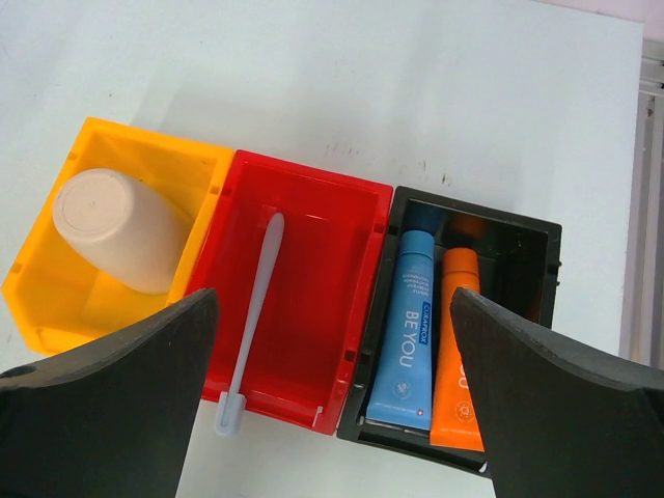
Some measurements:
Tell me how far into the scene the whitish toothbrush at pixel [253, 317] sits, measured from the camera. Answer in a sentence.
The whitish toothbrush at pixel [253, 317] sits about 30.6 cm away.
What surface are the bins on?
A white tabletop
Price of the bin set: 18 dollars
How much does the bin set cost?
18 dollars
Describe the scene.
Three joined bins, yellow, red and black, sit on a white surface. The yellow one holds a pale cup-like object, the red one has a slim grey utensil resting in it, and the black one holds a blue tube and an orange tube. Two dark gripper fingers reach in from the bottom corners.
Work out how far the point at [222, 306] is from the camera's viewpoint. Answer in a sentence.
I'd say 31.1 cm.
Guess how far the blue toothpaste at pixel [410, 332] is from the lens. Tell me briefly.
Roughly 29.9 cm.
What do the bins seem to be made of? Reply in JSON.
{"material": "plastic"}
Need depth of the bins at pixel [333, 296] from the camera. Answer in a sentence.
That's 34.6 cm.
